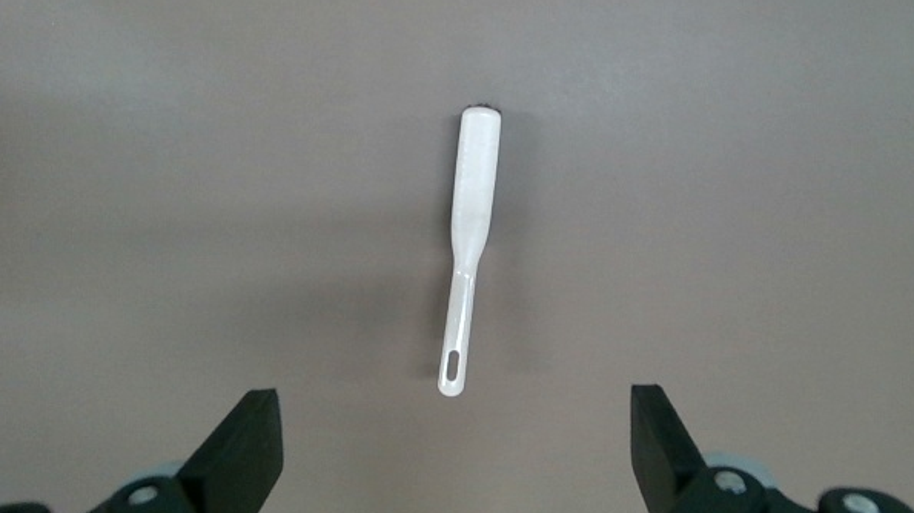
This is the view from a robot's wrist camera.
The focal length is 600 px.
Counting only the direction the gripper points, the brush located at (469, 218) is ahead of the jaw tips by 41.4cm.
